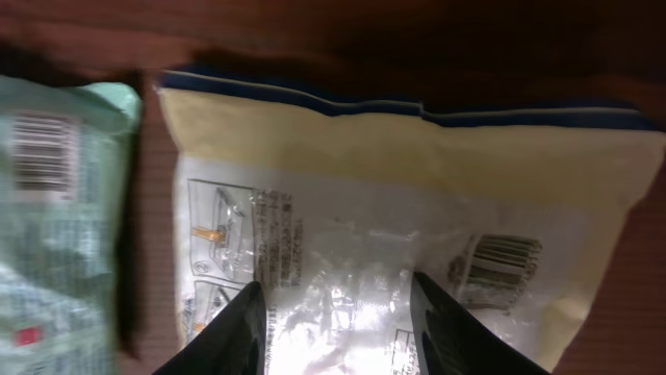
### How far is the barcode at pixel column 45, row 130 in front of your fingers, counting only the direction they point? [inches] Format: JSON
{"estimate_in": 1.1}

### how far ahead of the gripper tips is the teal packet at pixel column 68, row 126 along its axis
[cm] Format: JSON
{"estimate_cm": 3.0}

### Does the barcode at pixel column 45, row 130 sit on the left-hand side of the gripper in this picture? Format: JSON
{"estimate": true}

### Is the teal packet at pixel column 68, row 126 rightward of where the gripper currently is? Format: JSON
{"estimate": false}

